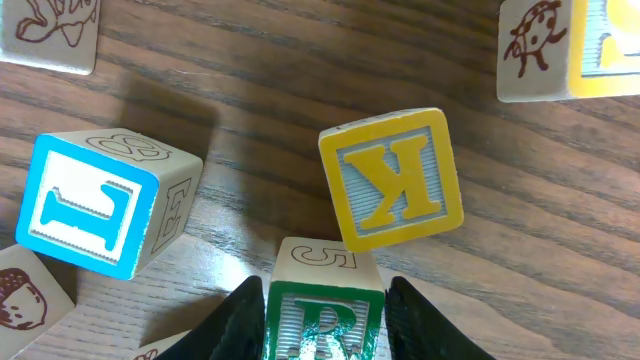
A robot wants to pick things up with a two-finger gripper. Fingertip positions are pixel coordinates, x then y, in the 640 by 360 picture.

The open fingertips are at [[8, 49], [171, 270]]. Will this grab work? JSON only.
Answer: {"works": false, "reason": "blocked"}

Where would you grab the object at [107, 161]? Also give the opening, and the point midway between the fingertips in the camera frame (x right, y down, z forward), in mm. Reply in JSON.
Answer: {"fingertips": [[145, 286], [166, 85]], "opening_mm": 65, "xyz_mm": [-52, 4, 100]}

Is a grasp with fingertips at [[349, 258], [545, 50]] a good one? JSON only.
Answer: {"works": false, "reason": "blocked"}

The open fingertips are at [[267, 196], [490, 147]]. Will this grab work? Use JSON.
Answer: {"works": true}

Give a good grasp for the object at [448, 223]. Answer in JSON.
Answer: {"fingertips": [[292, 188], [462, 146]]}

